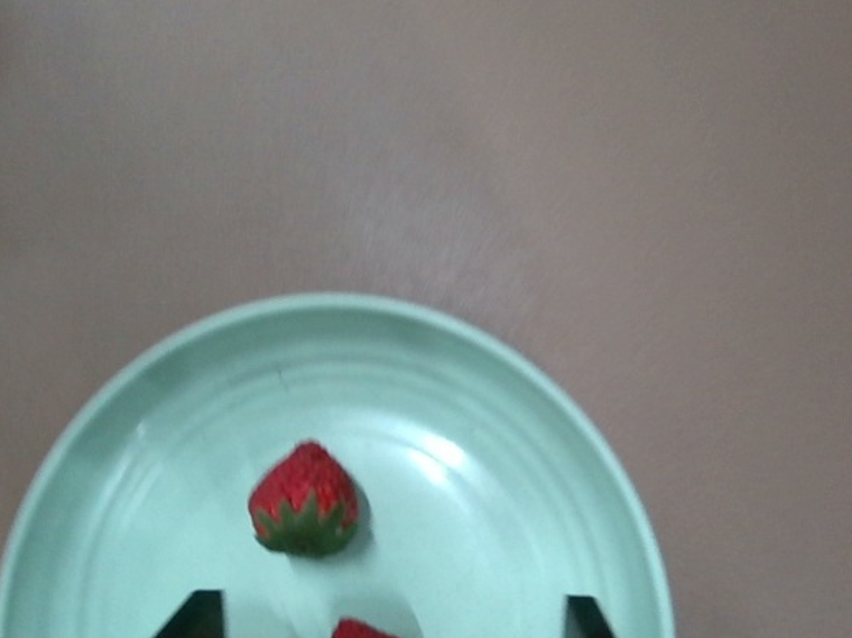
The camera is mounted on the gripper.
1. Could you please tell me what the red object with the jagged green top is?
A strawberry, possibly artificial
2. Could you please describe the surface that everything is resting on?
A plain, brownish-grey surface
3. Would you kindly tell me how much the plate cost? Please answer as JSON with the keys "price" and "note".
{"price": null, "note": "The price can't be determined from the photo."}
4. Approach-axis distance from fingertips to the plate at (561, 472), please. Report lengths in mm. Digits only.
31
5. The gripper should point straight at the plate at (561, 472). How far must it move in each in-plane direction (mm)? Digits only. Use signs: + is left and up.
[-48, 36]
